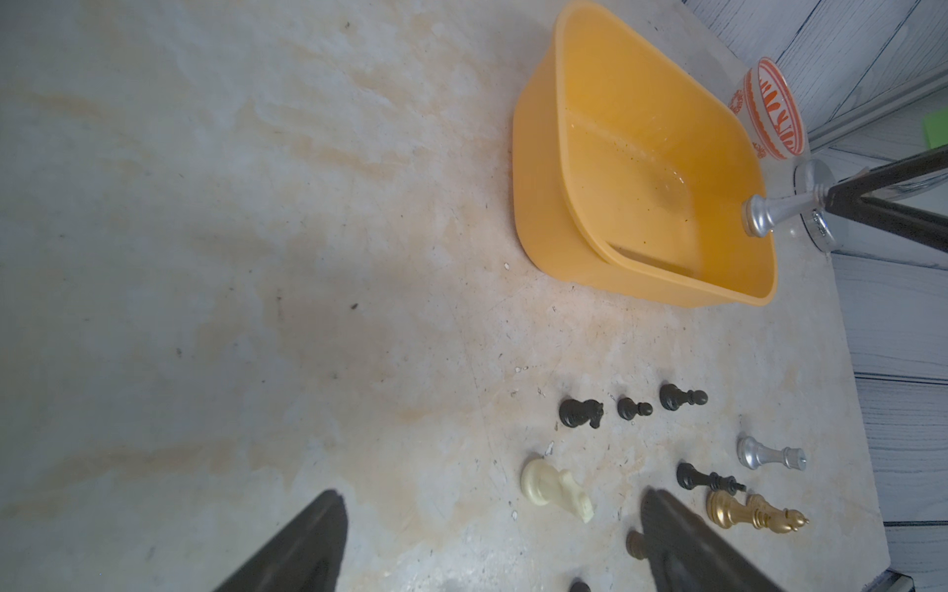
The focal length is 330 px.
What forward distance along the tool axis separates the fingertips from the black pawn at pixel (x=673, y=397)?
5.8 in

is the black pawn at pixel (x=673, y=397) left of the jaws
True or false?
false

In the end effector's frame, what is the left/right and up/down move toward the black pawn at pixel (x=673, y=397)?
6.1 in to the right, 3.7 in down

